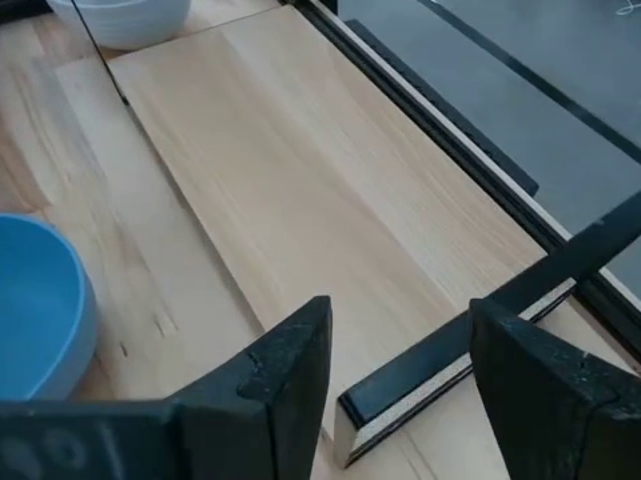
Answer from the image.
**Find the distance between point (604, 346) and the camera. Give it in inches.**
roughly 11.6in

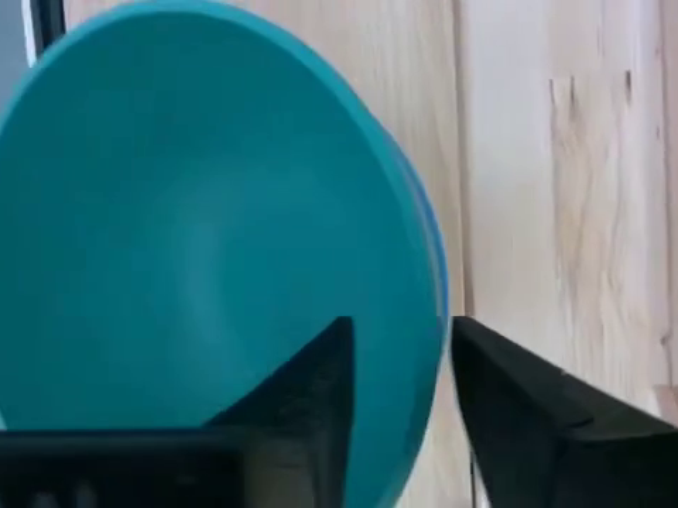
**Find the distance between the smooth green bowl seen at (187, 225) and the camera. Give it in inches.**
roughly 7.0in

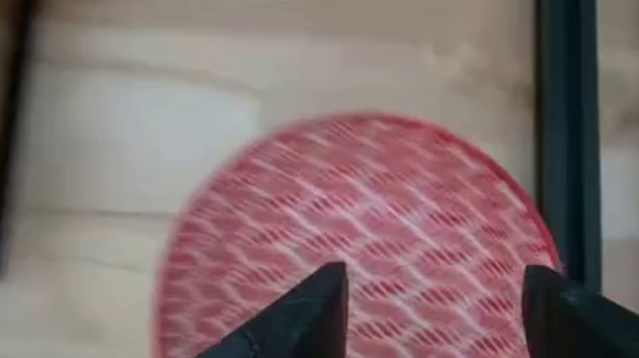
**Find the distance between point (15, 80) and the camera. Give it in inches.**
roughly 9.5in

